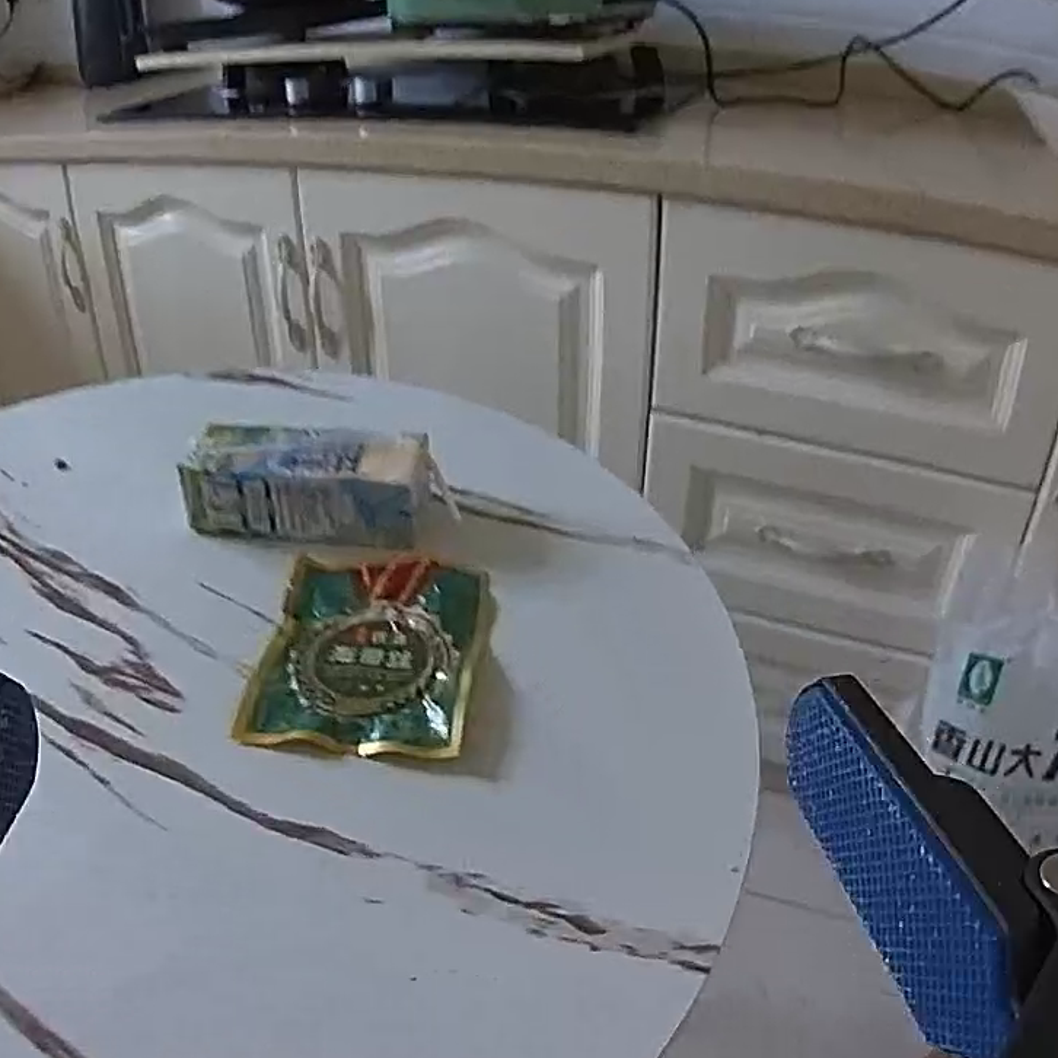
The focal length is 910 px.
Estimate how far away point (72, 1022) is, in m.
0.230
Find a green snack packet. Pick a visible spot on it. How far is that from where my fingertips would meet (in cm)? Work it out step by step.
Where the fingertips would meet: pixel (411, 669), depth ~ 12.9 cm
Green snack packet: pixel (369, 663), depth ~ 36.9 cm
Ahead = object depth - fingertip depth = 36.9 - 12.9 = 24.0 cm
Right of the fingertips ~ -1.6 cm
Down from the fingertips ~ 6.5 cm
Total distance = sqrt(ahead**2 + right**2 + down**2) = sqrt(24.0**2 + (-1.6)**2 + 6.5**2) = 24.9 cm
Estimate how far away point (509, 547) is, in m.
0.442
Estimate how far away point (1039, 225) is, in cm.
61.0
